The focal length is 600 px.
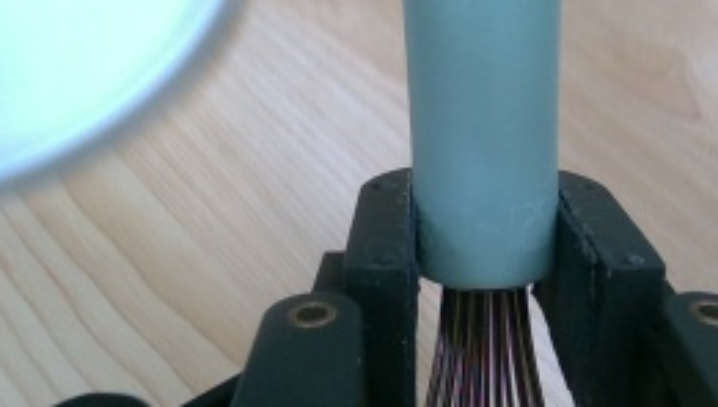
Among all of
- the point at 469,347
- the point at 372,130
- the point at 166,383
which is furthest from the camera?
the point at 372,130

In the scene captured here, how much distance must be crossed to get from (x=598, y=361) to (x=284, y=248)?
130mm

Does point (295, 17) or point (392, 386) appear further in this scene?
point (295, 17)

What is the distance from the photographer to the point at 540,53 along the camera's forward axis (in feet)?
0.264

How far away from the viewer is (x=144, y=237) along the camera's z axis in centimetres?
19.9

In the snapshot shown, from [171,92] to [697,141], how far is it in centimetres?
18.3

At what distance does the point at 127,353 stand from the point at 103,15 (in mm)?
112

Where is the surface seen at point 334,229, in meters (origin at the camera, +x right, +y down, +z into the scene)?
(-0.007, 0.008, 0.195)

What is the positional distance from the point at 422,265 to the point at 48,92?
6.36 inches

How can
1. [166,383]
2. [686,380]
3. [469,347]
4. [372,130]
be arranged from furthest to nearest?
1. [372,130]
2. [166,383]
3. [469,347]
4. [686,380]

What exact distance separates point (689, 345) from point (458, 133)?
0.134 ft

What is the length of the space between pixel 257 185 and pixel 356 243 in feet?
0.406

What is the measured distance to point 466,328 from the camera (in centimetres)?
9.3

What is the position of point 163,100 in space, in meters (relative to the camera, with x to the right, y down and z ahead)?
(-0.065, -0.035, 0.214)

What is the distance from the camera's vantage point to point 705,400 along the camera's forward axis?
2.21 inches

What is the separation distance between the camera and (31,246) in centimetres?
20.1

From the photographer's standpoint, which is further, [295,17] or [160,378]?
[295,17]

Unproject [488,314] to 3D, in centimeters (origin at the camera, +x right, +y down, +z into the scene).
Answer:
(2.0, 1.7, 9.2)

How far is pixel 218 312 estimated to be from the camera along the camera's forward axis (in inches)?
7.46

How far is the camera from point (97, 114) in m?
0.201

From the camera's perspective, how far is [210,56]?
0.716ft

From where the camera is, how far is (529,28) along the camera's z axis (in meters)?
0.079
